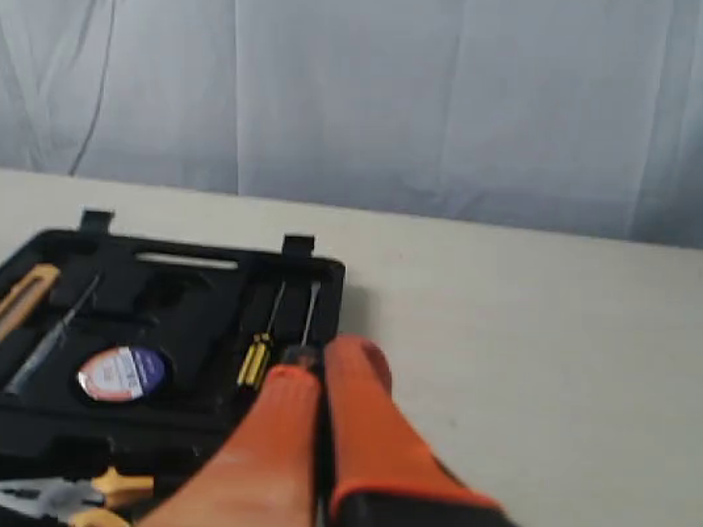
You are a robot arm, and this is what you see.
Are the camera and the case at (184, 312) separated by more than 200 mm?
yep

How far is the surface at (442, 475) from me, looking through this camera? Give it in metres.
about 0.080 m

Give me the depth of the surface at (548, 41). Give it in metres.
about 0.670 m

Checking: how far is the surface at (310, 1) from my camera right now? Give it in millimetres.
about 693 mm

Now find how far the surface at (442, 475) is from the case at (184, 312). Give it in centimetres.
about 43.8 cm

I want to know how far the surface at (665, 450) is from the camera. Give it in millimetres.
about 421 mm

